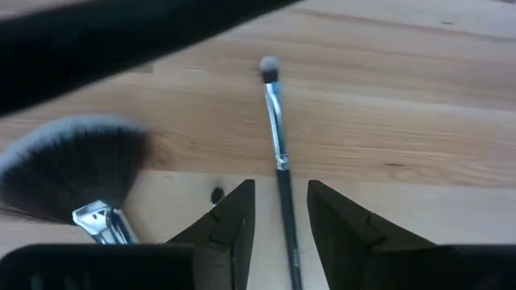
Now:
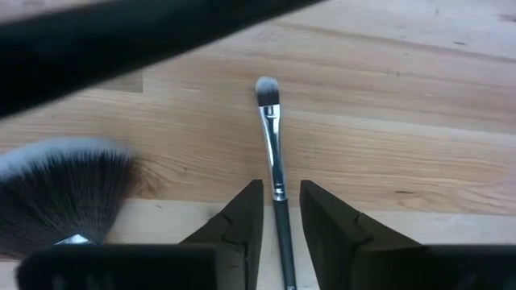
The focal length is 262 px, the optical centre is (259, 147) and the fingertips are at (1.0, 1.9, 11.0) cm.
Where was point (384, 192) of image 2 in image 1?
[376, 164]
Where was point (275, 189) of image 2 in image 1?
[278, 159]
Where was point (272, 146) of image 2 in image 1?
[275, 122]
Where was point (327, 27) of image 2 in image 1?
[321, 11]
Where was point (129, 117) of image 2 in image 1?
[142, 95]
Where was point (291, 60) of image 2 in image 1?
[292, 42]
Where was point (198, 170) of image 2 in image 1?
[205, 144]
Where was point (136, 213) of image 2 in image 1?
[149, 183]
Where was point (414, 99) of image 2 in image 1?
[404, 77]
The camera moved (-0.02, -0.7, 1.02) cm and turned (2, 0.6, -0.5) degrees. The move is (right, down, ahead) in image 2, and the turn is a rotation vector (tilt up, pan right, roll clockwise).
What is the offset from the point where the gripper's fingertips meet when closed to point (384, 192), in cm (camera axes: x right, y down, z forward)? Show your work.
In image 1: (376, 164)
Lens distortion: small
Without the rotation = (376, 164) rotated by (-2, -0.6, 0.5) degrees = (373, 174)
Parallax in y = 174 - 192 = -18 px
Pixels from centre = 174 - 147 = 27 px
Depth = (focal length · move down - pixels from centre · move ahead) / parallax = (262 · (-0.7) - 27 · 1.02) / (-18) = (-183.4 - 27.54) / (-18) = -210.94 / (-18) = 11.7 cm
Right of the camera = (x - centre x) · depth / focal length = (384 - 259) · 11.7 / 262 = 5.6 cm
Down from the camera = (y - centre y) · depth / focal length = (192 - 147) · 11.7 / 262 = 2.0 cm
Offset = (right, down, depth) - fingertips = (5.6, 2.0, 11.7) - (1.0, 1.9, 11.0) = (4.6, 0.1, 0.7) cm
Is that point where the fingertips would close? maybe
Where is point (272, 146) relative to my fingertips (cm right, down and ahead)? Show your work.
In image 1: (275, 122)
Lens distortion: small
Without the rotation = (275, 122) rotated by (-2, -0.6, 0.5) degrees = (272, 131)
Parallax in y = 131 - 146 = -15 px
Pixels from centre = 131 - 147 = -16 px
Depth = (focal length · move down - pixels from centre · move ahead) / parallax = (262 · (-0.7) - (-16) · 1.02) / (-15) = (-183.4 - (-16.32)) / (-15) = -167.08 / (-15) = 11.1 cm
Right of the camera = (x - centre x) · depth / focal length = (272 - 259) · 11.1 / 262 = 0.6 cm
Down from the camera = (y - centre y) · depth / focal length = (146 - 147) · 11.1 / 262 = 0.0 cm
Offset = (right, down, depth) - fingertips = (0.6, 0.0, 11.1) - (1.0, 1.9, 11.0) = (-0.4, -1.9, 0.1) cm
Is that point where the fingertips would close? maybe
